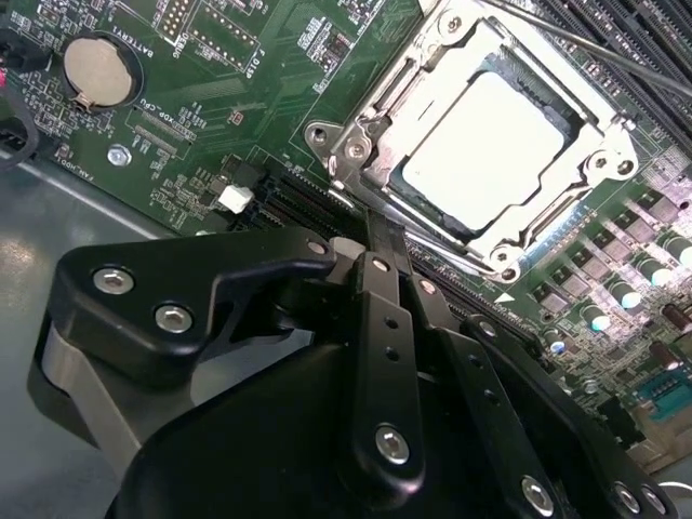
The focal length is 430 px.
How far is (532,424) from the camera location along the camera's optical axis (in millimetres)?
95

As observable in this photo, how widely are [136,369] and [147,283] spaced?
1.5 centimetres

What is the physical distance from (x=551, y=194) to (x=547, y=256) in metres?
0.030

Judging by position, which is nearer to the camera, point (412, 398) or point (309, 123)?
point (412, 398)

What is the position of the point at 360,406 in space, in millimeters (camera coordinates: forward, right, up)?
(67, 3, -23)

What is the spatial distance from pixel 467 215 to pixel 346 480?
11.4cm

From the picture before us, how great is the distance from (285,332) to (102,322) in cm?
5.0

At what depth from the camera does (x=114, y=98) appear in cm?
13.5

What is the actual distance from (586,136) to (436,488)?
0.126 metres

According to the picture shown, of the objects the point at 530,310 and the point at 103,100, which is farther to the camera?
the point at 530,310

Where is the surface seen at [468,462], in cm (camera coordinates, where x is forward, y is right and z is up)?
(7.2, 2.1, -3.5)

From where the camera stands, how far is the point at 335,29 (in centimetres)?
13.1

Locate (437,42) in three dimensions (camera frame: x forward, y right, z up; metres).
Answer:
(0.128, 0.028, 0.064)

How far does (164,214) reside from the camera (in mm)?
161

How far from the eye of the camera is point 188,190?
157mm

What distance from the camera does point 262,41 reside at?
0.434 feet

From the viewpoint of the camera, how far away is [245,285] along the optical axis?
9.3cm

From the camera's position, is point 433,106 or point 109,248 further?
point 433,106

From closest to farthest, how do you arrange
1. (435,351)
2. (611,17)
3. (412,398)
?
(412,398), (435,351), (611,17)

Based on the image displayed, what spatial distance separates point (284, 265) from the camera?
0.101m

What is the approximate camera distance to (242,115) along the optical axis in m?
0.143

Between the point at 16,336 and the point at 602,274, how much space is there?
0.256 m

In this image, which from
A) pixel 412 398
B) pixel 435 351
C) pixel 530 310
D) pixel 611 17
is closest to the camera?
pixel 412 398
